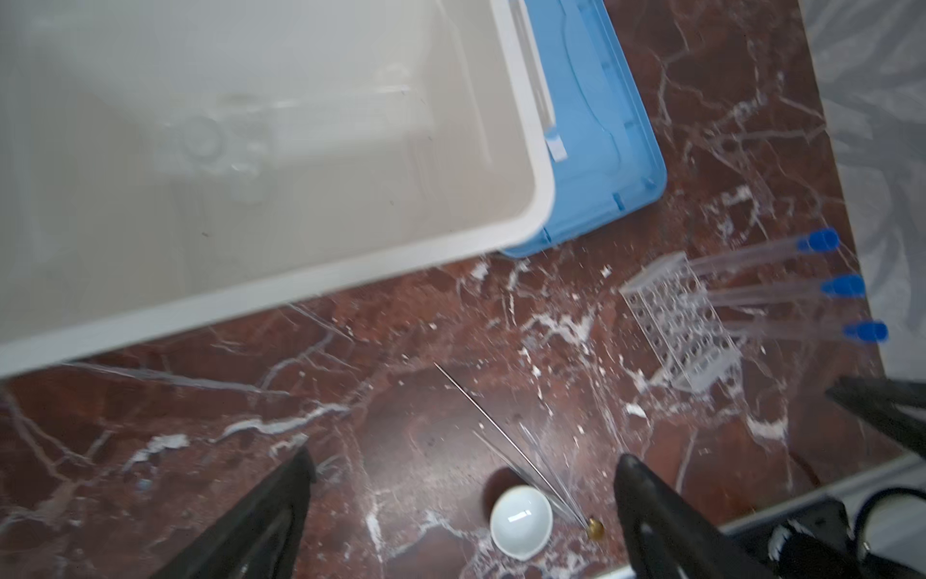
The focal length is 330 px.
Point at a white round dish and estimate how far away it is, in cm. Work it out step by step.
Pixel: (522, 513)
Opposite edges: (494, 505), (548, 537)
Apparent size = √((548 − 494)² + (537 − 505)²) = 63 px
True size ≈ 6.7 cm
Depth = focal length × true size ÷ apparent size = 330 × 6.7 ÷ 63 = 35.1 cm
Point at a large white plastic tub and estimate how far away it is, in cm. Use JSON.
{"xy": [249, 155], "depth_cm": 33.0}
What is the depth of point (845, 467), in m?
0.43
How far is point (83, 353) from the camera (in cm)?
15.3
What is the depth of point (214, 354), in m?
0.31
